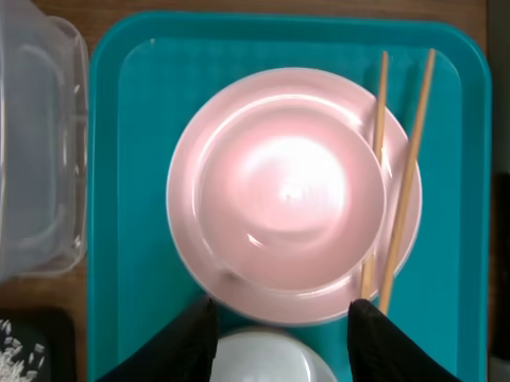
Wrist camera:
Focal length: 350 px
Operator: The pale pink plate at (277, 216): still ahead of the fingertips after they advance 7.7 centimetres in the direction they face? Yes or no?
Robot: yes
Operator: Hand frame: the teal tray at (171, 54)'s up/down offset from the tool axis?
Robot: up 5 centimetres
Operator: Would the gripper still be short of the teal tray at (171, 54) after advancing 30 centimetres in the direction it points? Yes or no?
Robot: no
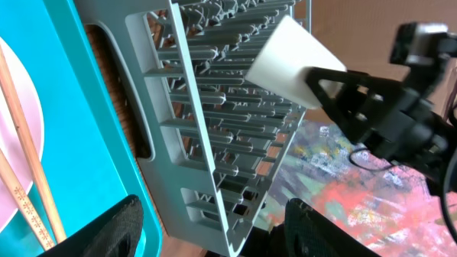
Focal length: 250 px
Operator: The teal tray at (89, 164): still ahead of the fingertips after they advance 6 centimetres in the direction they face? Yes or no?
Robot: yes
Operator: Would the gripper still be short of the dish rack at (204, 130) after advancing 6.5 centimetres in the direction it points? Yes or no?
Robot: yes
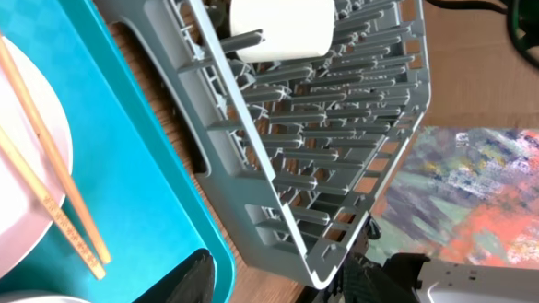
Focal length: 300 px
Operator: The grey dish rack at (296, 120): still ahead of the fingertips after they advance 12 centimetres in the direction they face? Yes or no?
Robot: yes
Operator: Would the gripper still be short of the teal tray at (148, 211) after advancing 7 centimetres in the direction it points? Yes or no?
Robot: yes
